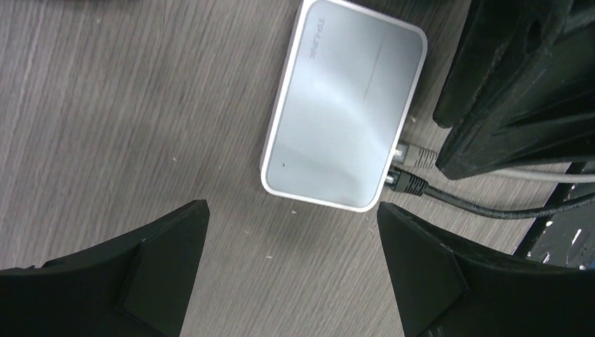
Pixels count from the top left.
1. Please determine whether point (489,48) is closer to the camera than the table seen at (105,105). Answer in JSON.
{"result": true}
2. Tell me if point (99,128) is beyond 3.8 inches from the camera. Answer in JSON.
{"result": true}
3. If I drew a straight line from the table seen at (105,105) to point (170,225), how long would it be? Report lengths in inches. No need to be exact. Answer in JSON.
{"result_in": 4}
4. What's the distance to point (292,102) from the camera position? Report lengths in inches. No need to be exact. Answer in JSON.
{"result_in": 6}
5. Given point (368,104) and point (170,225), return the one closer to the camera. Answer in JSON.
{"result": "point (170,225)"}
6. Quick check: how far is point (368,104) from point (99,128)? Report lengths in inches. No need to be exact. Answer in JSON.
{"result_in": 6}
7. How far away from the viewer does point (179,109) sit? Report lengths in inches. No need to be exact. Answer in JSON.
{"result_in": 7}
